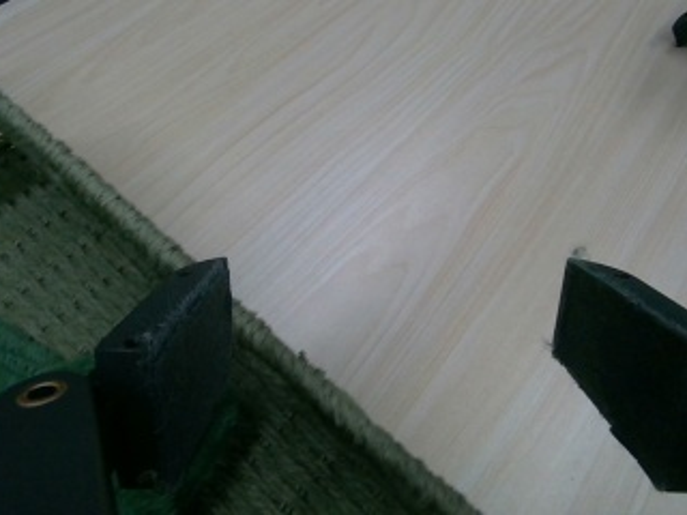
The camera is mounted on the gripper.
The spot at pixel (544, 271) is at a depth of 26.2 cm.
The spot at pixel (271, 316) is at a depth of 24.7 cm.
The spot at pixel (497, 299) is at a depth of 25.4 cm.
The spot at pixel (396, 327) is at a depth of 24.5 cm.
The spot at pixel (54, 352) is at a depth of 22.5 cm.
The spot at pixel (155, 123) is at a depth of 30.6 cm.
